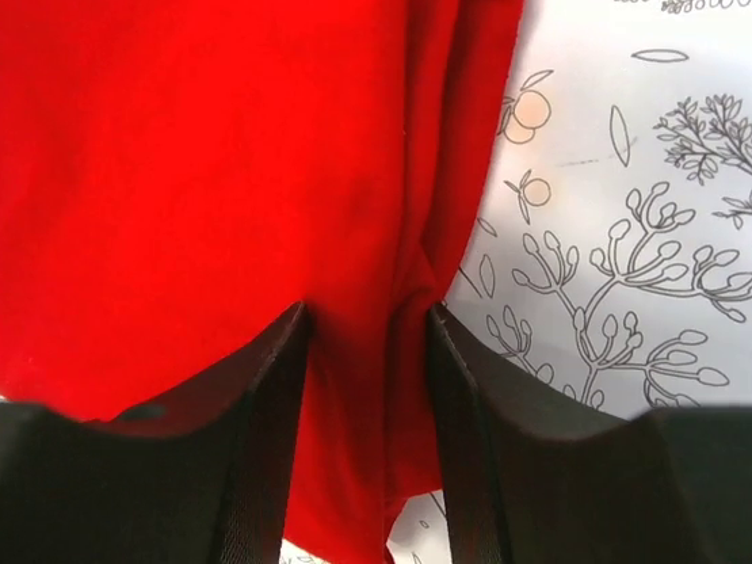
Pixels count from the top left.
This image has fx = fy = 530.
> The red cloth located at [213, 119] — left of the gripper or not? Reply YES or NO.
YES
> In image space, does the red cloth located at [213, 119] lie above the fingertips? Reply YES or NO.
YES
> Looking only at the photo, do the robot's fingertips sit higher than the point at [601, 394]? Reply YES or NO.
YES
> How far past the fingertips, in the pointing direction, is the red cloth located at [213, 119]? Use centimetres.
~5.5 cm
